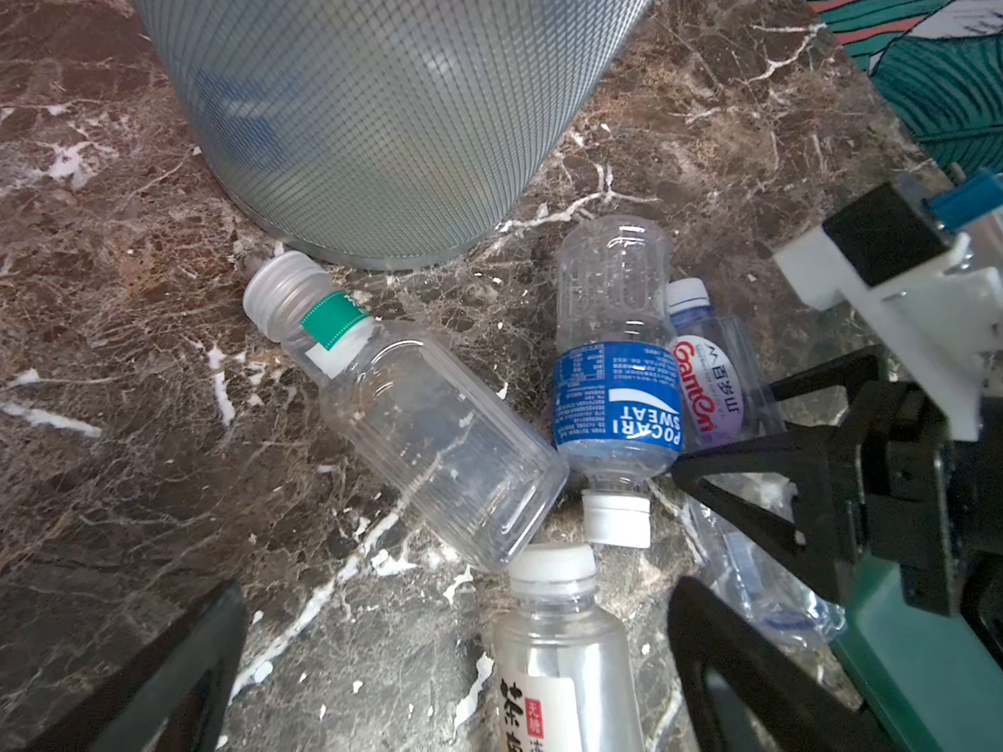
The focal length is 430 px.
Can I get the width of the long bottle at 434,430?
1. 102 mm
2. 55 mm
2.
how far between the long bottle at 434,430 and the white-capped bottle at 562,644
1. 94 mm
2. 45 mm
1.
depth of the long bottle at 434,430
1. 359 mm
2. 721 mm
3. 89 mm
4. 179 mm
4.
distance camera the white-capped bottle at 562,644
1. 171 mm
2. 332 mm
1.
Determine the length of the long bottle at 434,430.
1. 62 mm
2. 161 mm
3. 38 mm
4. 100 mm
2.
